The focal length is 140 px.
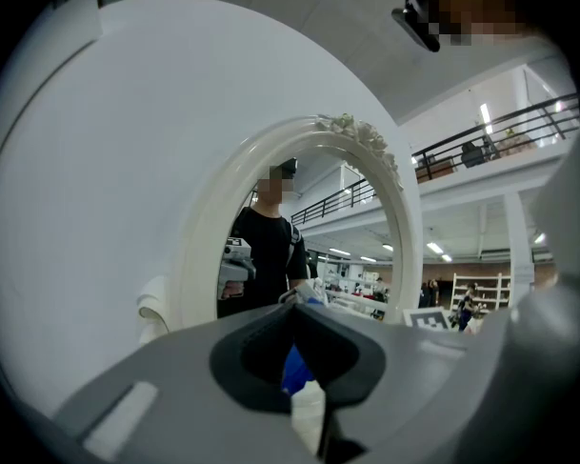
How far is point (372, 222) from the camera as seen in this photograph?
2.775 m

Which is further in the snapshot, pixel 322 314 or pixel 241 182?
pixel 241 182

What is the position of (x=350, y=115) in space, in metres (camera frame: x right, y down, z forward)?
(0.126, -0.241, 0.238)

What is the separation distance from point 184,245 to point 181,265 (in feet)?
0.069

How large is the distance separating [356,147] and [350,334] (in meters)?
0.344

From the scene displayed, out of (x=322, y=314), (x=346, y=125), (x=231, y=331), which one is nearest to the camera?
(x=231, y=331)

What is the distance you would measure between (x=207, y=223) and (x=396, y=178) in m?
0.428

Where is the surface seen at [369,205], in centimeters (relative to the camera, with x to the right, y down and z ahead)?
(168.7, -57.1, 283.3)

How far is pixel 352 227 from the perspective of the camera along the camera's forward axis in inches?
128.11

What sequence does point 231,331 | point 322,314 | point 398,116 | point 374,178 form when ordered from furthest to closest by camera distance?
point 398,116
point 374,178
point 322,314
point 231,331

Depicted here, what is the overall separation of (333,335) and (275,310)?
4.4 cm

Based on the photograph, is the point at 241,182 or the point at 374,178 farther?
the point at 374,178

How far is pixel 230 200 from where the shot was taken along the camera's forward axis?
0.496 ft

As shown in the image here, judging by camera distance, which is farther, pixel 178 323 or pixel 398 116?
pixel 398 116

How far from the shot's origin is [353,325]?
2.69 inches

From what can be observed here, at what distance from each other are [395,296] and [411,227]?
0.202 meters

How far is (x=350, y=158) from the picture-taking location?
31.3 cm

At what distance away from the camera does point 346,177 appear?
3.742 meters

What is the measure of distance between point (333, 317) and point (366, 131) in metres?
0.360

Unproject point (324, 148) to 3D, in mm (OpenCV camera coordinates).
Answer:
(70, -173, 268)

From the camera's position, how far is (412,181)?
21.08 inches

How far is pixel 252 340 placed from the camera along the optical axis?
2.45 inches

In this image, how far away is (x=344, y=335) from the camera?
0.198ft
